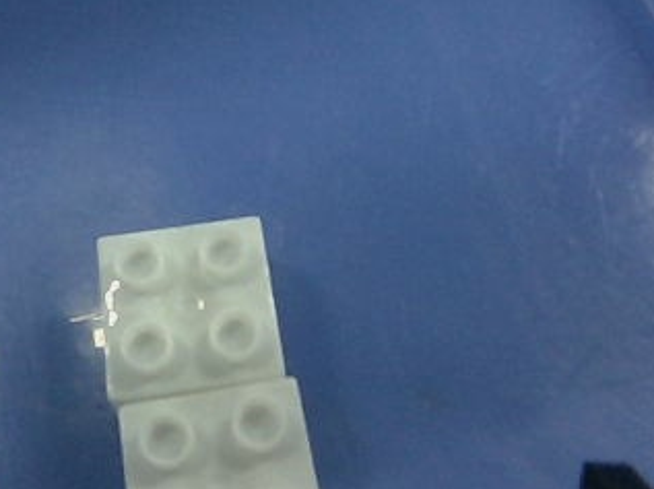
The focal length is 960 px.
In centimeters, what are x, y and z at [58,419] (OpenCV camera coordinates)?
(-5.2, 3.4, 18.8)

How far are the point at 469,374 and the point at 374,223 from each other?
3.7 centimetres

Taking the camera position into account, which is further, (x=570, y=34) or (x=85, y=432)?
(x=570, y=34)

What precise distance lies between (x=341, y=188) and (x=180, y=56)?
2.02 inches

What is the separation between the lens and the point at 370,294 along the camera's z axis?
0.202m

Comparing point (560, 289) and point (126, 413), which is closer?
point (126, 413)

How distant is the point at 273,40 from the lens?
0.746 feet

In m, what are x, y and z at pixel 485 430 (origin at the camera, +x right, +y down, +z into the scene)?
(0.030, 0.035, 0.192)

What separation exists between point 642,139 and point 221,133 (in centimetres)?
9.3

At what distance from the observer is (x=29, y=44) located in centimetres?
22.3

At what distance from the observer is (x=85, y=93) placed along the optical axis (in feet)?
0.717

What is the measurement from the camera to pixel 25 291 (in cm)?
19.8

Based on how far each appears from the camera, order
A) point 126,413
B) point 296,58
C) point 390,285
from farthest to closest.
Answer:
1. point 296,58
2. point 390,285
3. point 126,413

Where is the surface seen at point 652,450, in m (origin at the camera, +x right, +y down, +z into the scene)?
(0.060, 0.038, 0.193)

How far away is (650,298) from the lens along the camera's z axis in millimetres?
206

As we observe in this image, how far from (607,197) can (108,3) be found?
4.91 inches

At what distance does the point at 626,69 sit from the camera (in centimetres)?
22.9

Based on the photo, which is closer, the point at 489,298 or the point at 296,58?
the point at 489,298

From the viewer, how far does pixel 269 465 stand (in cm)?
16.7

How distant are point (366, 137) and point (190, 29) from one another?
5.1 centimetres

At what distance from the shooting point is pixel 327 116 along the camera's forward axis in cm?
21.9

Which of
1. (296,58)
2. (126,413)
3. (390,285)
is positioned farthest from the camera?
(296,58)

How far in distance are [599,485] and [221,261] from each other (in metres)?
0.074
